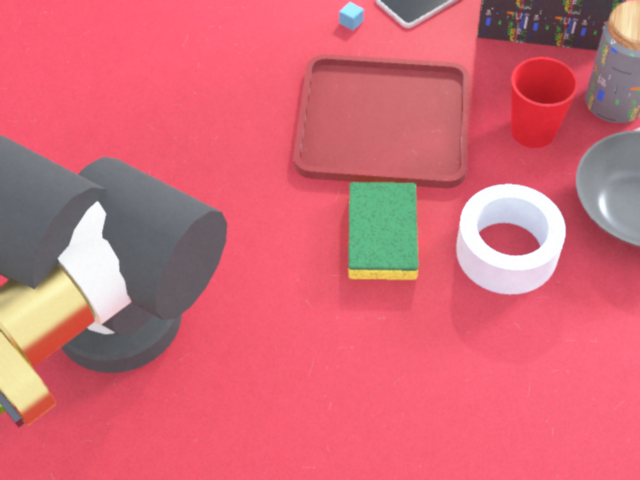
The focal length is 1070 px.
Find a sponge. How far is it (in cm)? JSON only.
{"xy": [382, 231], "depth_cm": 114.2}
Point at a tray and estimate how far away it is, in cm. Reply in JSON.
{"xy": [383, 121], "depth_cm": 125.6}
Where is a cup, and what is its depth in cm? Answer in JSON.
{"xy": [542, 89], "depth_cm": 122.9}
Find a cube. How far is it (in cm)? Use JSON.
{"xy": [351, 16], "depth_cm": 132.9}
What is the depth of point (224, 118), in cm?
126.6
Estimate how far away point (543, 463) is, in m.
1.018
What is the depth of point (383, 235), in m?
1.139
